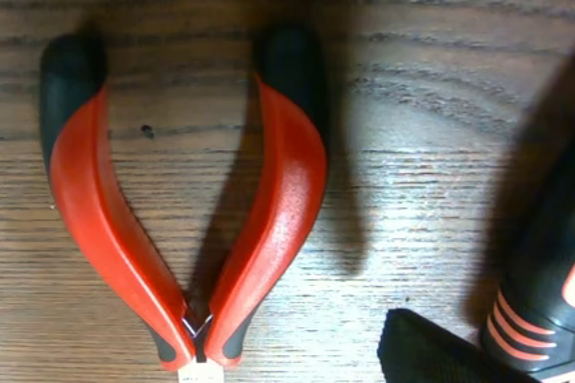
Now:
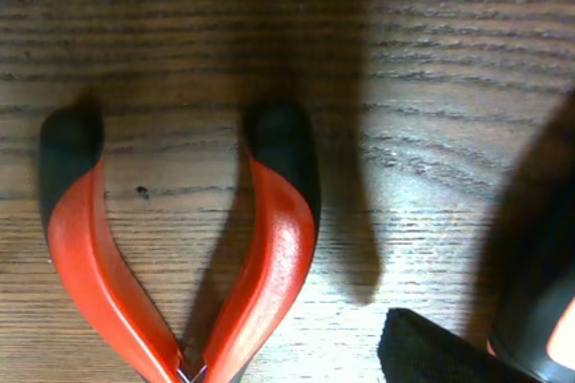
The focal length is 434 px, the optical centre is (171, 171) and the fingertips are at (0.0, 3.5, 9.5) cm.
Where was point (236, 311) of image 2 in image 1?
[242, 261]
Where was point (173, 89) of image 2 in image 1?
[180, 17]
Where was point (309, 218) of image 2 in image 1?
[321, 152]
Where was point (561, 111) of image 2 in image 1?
out of view
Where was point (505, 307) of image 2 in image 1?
[519, 255]
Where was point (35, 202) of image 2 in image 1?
[36, 142]
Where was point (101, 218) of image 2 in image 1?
[105, 158]
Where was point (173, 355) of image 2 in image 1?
[179, 306]
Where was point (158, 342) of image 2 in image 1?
[164, 293]
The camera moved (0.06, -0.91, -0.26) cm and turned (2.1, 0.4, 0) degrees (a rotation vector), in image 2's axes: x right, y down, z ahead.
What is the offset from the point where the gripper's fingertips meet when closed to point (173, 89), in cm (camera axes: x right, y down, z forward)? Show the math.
Match in image 1: (180, 17)
Lens distortion: small
With the camera's turn undone = (180, 17) rotated by (-2.1, -0.4, 0) degrees = (177, 35)
Shift in y = 35 - 89 = -54 px
Pixels from centre = 35 - 171 = -136 px
Depth = (focal length * move down - pixels from centre * move ahead) / shift = (434 * (-0.91) - (-136) * (-0.26)) / (-54) = (-394.94 - 35.36) / (-54) = -430.3 / (-54) = 8.0 cm
Right of the camera = (x - centre x) * depth / focal length = (173 - 171) * 8.0 / 434 = 0.0 cm
Down from the camera = (y - centre y) * depth / focal length = (89 - 171) * 8.0 / 434 = -1.5 cm
Offset = (right, down, depth) - fingertips = (0.0, -1.5, 8.0) - (0.0, 3.5, 9.5) = (0.0, -5.0, -1.5) cm
Between the fingers? no
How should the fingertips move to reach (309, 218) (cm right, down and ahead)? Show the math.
Match in image 1: (321, 152)
Lens distortion: small
With the camera's turn undone = (321, 152) rotated by (-2.1, -0.4, 0) degrees = (317, 168)
Shift in y = 168 - 218 = -50 px
Pixels from centre = 168 - 171 = -3 px
Depth = (focal length * move down - pixels from centre * move ahead) / shift = (434 * (-0.91) - (-3) * (-0.26)) / (-50) = (-394.94 - 0.78) / (-50) = -395.72 / (-50) = 7.9 cm
Right of the camera = (x - centre x) * depth / focal length = (309 - 171) * 7.9 / 434 = 2.5 cm
Down from the camera = (y - centre y) * depth / focal length = (218 - 171) * 7.9 / 434 = 0.9 cm
Offset = (right, down, depth) - fingertips = (2.5, 0.9, 7.9) - (0.0, 3.5, 9.5) = (2.5, -2.6, -1.6) cm
Between the fingers? no
